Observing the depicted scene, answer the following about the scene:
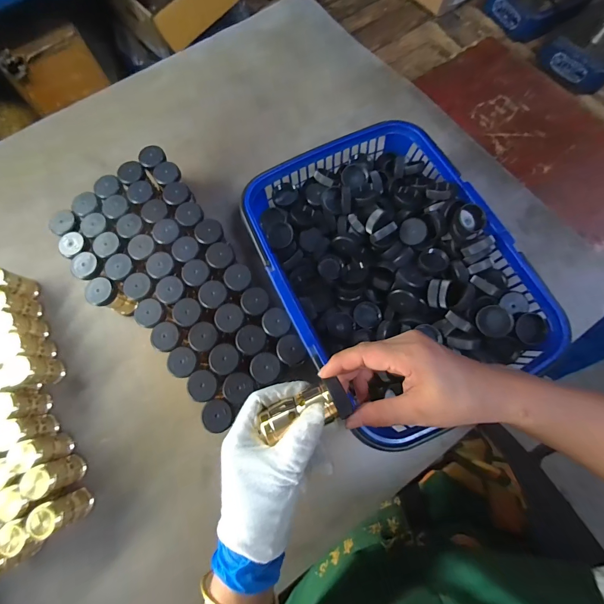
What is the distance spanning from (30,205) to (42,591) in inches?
19.93

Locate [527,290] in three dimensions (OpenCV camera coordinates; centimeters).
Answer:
(25.5, -1.4, 36.8)

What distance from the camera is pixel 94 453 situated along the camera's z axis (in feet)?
1.321

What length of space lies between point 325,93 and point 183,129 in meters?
0.245

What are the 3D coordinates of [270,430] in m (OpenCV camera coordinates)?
(-0.024, 0.097, 0.249)

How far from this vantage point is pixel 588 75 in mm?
522

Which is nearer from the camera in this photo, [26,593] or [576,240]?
[26,593]

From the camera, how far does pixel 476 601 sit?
23.1 centimetres

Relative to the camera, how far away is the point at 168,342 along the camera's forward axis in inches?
14.21

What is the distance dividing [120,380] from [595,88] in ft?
2.869

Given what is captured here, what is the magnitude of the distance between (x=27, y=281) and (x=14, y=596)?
366 millimetres

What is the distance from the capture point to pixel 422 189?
40.3cm

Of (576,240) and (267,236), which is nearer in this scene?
(267,236)

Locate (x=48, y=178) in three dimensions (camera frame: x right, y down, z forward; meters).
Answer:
(-0.402, -0.196, 0.485)

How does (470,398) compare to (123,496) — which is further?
(123,496)

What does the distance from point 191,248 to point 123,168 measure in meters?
0.148

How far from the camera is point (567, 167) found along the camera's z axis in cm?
49.0

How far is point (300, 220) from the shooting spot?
40.6 centimetres

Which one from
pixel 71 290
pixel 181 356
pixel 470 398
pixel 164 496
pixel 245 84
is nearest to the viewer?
pixel 470 398

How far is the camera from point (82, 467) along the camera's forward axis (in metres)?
0.393

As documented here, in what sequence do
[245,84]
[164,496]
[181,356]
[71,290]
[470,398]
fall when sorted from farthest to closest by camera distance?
1. [245,84]
2. [71,290]
3. [164,496]
4. [181,356]
5. [470,398]

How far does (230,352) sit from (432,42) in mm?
677

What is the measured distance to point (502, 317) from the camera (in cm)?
35.5
